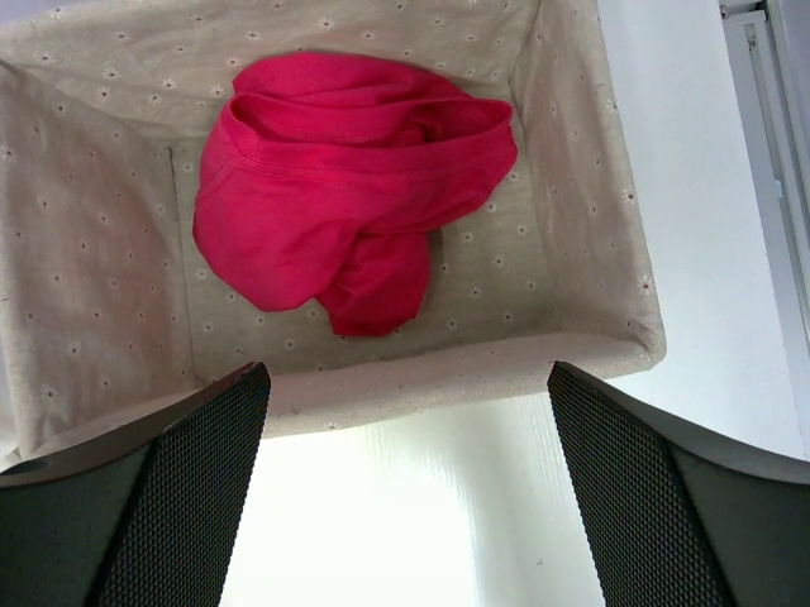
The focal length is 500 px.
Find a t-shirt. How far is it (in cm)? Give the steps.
Location: (342, 216)
Endpoints: (296, 308), (397, 62)
Size in pixels = √((397 - 296)² + (308 - 62)²) = 266 px
Actual size ≈ 19.7 cm
Distance = focal length × actual size / size in pixels = 500 × 19.7 / 266 = 37.0 cm
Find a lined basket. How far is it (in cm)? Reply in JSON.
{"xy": [595, 190], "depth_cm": 28.6}
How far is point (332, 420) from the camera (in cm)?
26.1
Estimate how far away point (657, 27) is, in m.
0.440
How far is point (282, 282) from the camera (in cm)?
37.5
